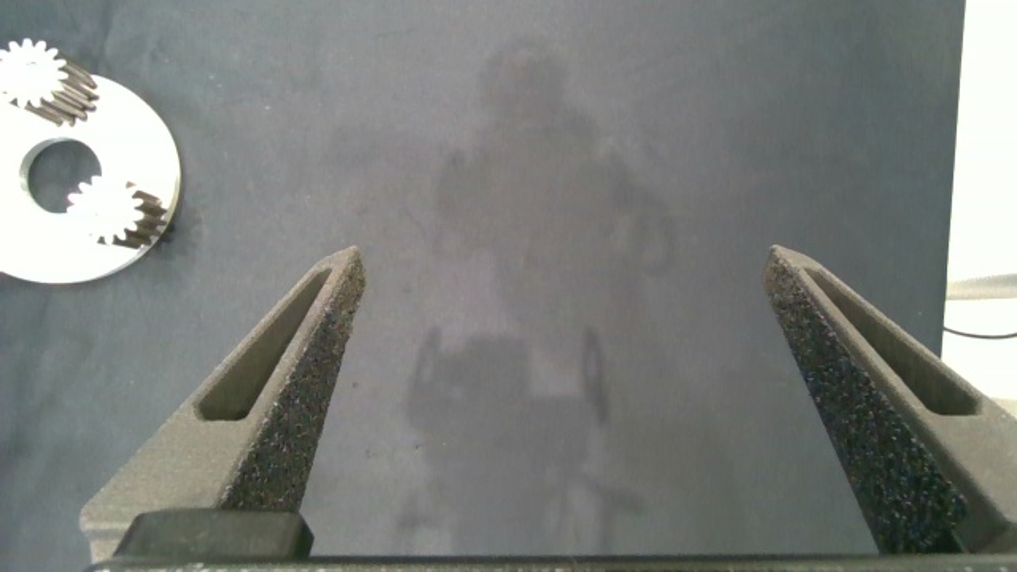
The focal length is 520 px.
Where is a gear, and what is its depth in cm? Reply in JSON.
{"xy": [48, 86], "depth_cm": 30.4}
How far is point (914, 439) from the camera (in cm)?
7.6
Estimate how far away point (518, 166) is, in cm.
35.9
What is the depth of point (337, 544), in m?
0.33
